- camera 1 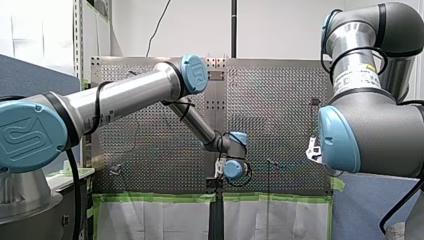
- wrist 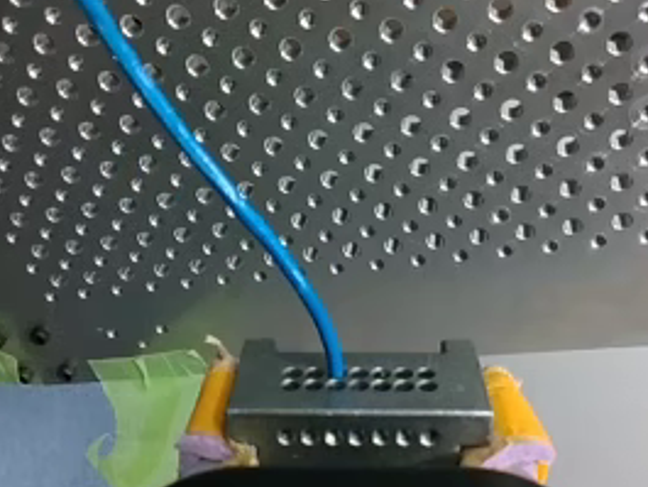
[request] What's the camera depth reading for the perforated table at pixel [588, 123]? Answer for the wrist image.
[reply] 28.8 centimeters
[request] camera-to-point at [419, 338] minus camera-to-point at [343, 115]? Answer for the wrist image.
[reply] 7.1 centimeters
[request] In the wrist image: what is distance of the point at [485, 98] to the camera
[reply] 28.9 centimeters
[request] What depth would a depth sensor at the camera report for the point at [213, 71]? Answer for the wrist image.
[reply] 30.2 centimeters
